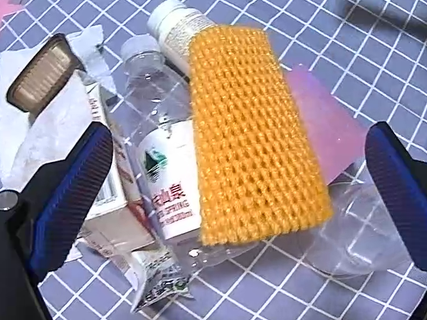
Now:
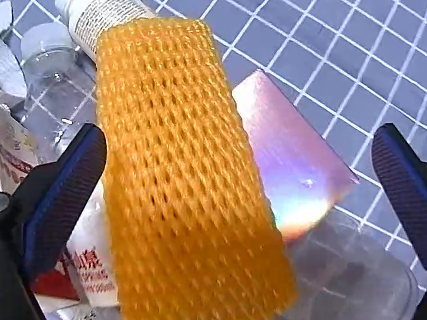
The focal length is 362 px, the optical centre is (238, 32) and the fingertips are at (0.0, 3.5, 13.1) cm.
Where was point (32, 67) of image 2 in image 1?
[129, 66]
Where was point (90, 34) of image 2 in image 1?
[178, 43]
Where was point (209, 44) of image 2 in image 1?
[269, 44]
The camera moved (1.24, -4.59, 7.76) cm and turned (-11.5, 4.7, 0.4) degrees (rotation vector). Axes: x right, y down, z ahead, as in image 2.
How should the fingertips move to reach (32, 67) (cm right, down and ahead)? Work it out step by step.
In image 1: (129, 66)
Lens distortion: significant, but it mostly cancels in the depth
Corrected for the turn = (129, 66) rotated by (11.5, -4.7, -0.4) degrees = (95, -6)
Shift in y = -6 - 67 = -73 px
Pixels from centre = -6 - 32 = -38 px
Depth = (focal length · move down - pixels from centre · move ahead) / shift = (362 · (-4.59) - (-38) · 7.76) / (-73) = (-1661.58 - (-294.88)) / (-73) = -1366.7 / (-73) = 18.7 cm
Right of the camera ≈ -12.1 cm
Down from the camera ≈ 2.1 cm
From the fingertips = (right, down, depth) - fingertips = (-12.1, 2.1, 18.7) - (0.0, 3.5, 13.1) = (-12.1, -1.4, 5.6) cm
Between the fingers? no
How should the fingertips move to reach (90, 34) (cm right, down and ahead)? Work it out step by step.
In image 1: (178, 43)
Lens distortion: significant, but it mostly cancels in the depth
Corrected for the turn = (178, 43) rotated by (11.5, -4.7, -0.4) degrees = (146, -30)
Shift in y = -30 - 34 = -64 px
Pixels from centre = -30 - 32 = -62 px
Depth = (focal length · move down - pixels from centre · move ahead) / shift = (362 · (-4.59) - (-62) · 7.76) / (-64) = (-1661.58 - (-481.12)) / (-64) = -1180.46 / (-64) = 18.4 cm
Right of the camera ≈ -8.0 cm
Down from the camera ≈ 0.2 cm
From the fingertips = (right, down, depth) - fingertips = (-8.0, 0.2, 18.4) - (0.0, 3.5, 13.1) = (-8.0, -3.3, 5.3) cm
Between the fingers? no
